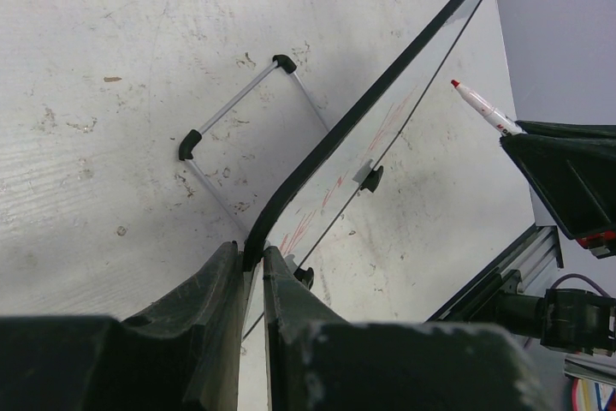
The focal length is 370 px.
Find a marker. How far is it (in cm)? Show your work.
Pixel: (494, 116)
Edges: (451, 81), (515, 134)
Span in the image = √((515 - 451)² + (134 - 81)²) = 83 px
Real span ≈ 5.6 cm
Depth = focal length × real span / span in the image = 370 × 5.6 / 83 = 25.0 cm
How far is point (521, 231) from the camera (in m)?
0.68
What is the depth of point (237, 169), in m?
0.33
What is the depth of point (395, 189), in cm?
45.7
